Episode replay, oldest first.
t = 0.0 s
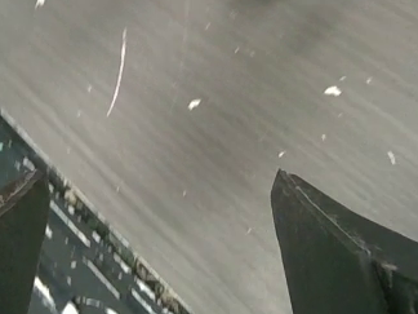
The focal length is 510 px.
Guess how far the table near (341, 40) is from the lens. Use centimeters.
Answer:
40.1 centimeters
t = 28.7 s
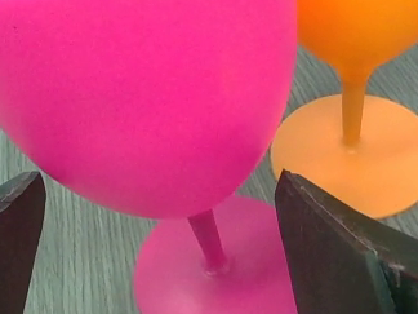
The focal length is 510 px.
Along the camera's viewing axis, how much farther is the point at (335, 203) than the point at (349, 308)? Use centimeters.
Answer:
2.3 centimeters
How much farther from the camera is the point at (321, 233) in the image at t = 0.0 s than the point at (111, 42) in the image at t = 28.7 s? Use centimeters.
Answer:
3.3 centimeters
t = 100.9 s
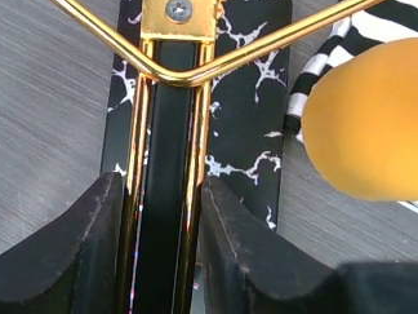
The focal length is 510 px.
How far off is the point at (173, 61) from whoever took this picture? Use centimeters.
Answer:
13.5 centimeters
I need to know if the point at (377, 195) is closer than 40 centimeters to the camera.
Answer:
Yes
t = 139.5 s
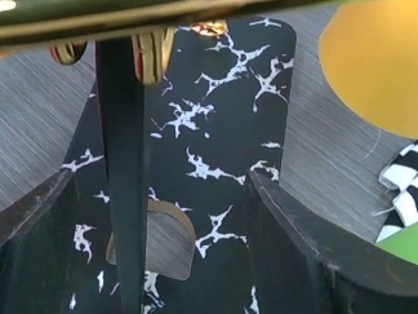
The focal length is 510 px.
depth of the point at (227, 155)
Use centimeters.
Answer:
34.2 centimeters
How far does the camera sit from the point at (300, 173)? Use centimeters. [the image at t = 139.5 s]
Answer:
36.4 centimeters
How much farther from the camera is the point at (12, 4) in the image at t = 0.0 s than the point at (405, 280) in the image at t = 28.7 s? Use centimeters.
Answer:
38.7 centimeters
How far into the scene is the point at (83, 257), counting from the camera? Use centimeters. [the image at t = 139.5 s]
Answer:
29.7 centimeters
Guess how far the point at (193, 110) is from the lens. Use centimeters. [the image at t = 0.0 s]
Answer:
40.4 centimeters
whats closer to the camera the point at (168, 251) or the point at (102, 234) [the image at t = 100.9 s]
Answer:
The point at (102, 234)
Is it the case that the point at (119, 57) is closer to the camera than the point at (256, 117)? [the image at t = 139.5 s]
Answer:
Yes
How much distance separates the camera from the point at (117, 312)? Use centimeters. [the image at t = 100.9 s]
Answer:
13.3 centimeters
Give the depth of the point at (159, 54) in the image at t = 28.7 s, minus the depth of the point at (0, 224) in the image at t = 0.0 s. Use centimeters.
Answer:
-2.6 centimeters
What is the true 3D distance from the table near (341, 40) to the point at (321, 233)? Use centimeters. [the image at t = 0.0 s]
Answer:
32.1 centimeters
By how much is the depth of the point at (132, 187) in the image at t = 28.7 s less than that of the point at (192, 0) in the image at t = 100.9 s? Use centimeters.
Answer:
2.4 centimeters
